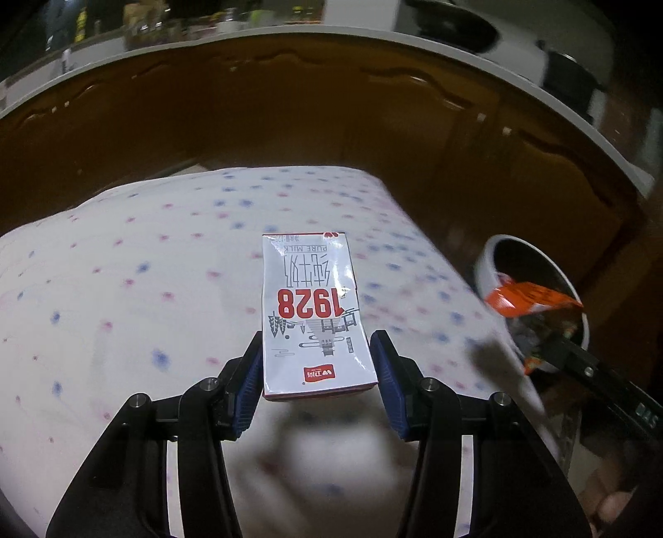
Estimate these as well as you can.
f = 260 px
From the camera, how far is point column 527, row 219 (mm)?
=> Close to 497 mm.
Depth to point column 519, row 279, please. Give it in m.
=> Roughly 0.323 m.
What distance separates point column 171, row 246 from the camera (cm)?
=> Roughly 22.1 cm from the viewpoint.
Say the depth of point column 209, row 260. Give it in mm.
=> It's about 217 mm away.
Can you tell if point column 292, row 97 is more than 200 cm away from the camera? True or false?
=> False.
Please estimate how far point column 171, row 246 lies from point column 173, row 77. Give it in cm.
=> Roughly 127.6 cm.
